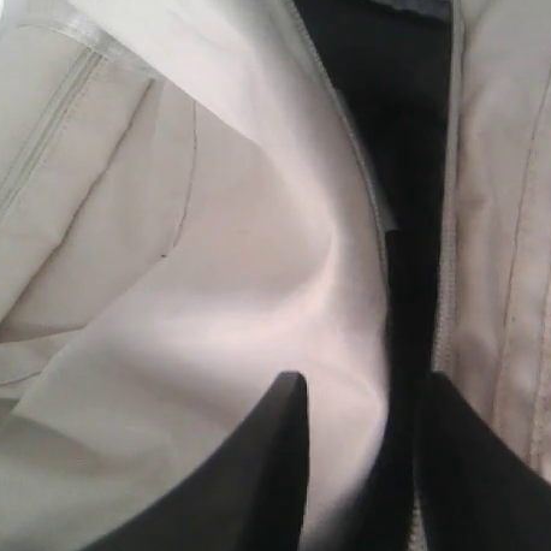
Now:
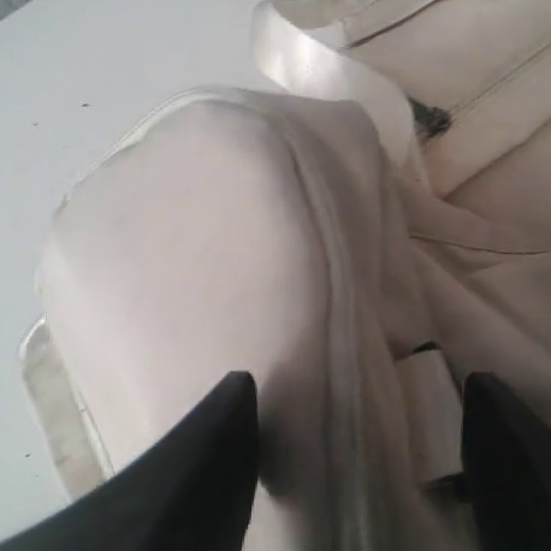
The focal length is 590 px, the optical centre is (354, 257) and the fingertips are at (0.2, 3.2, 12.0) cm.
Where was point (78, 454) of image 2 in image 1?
out of view
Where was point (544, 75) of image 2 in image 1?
[54, 168]
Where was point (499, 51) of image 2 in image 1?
out of view
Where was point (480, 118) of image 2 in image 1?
[5, 238]
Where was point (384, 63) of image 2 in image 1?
out of view
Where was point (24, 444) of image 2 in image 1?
out of view
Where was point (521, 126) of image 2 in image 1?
[49, 230]
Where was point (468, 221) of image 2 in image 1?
out of view
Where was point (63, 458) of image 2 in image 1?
out of view
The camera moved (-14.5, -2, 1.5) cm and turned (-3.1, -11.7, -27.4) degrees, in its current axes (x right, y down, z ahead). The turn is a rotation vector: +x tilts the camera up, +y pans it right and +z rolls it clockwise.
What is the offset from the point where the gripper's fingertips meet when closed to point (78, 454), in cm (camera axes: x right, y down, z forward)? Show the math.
Match in image 1: out of view, so can't triangulate
Depth by eye ≈ 30.5 cm
Right of the camera ≈ -14.0 cm
Down from the camera ≈ 10.0 cm
Offset = (right, down, depth) − fingertips = (-14.0, 10.0, 30.5) − (0.2, 3.2, 12.0) = (-14.2, 6.8, 18.5) cm
Would closing now pinch that exact spot? no
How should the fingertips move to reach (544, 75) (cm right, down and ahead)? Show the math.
Match in image 1: (54, 168)
Lens distortion: small
With the camera's turn undone = (54, 168) rotated by (3.1, 11.7, 27.4) degrees = (262, 49)
Shift in x = 262 − 544 = -282 px
Pixels from centre = 262 − 354 = -92 px
Depth = (focal length × move right − pixels from centre × move ahead) ÷ shift = (590 × (-14.5) − (-92) × 1.5) ÷ (-282) = (-8555 − (-138)) ÷ (-282) = -8417 ÷ (-282) = 29.8 cm
Right of the camera ≈ 9.5 cm
Down from the camera ≈ -9.1 cm
Offset = (right, down, depth) − fingertips = (9.5, -9.1, 29.8) − (0.2, 3.2, 12.0) = (9.3, -12.3, 17.8) cm
Would closing now pinch that exact spot? no
